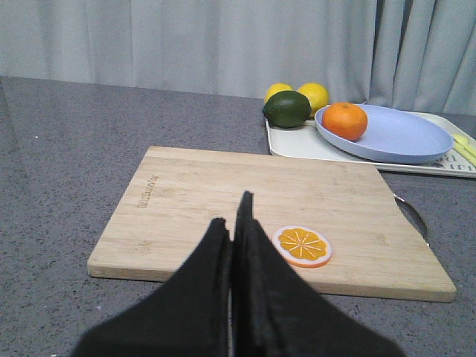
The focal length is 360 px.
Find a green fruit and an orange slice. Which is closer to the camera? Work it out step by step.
Green fruit: at (288, 109), depth ≈ 63.9 cm
Orange slice: at (305, 248), depth ≈ 35.3 cm
Comparison: 35.3 < 63.9
Answer: orange slice
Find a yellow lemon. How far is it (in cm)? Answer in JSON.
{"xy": [316, 92], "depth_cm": 70.7}
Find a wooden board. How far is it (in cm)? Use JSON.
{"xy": [181, 187], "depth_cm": 43.8}
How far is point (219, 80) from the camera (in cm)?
81.8
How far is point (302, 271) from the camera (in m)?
0.331
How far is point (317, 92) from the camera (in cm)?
70.8
